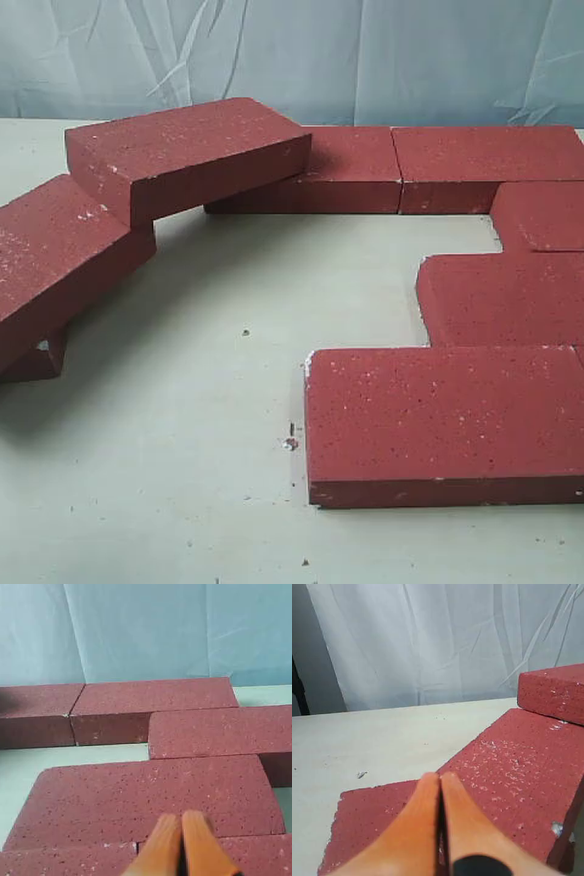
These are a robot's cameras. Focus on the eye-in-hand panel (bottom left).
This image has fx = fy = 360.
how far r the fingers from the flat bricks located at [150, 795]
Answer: 230 millimetres
